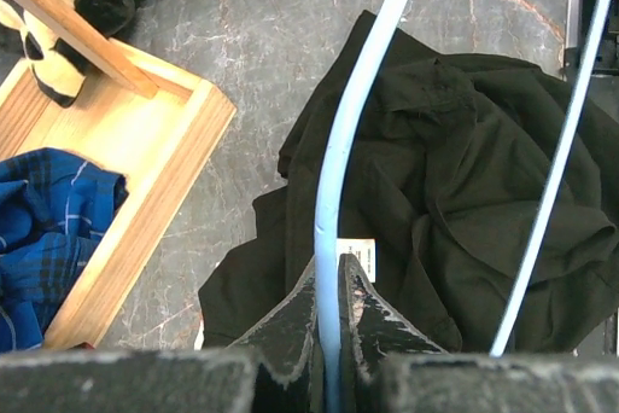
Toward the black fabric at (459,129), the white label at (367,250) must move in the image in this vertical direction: up.
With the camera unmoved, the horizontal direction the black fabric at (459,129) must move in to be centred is left.
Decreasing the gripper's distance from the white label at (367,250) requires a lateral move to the right.
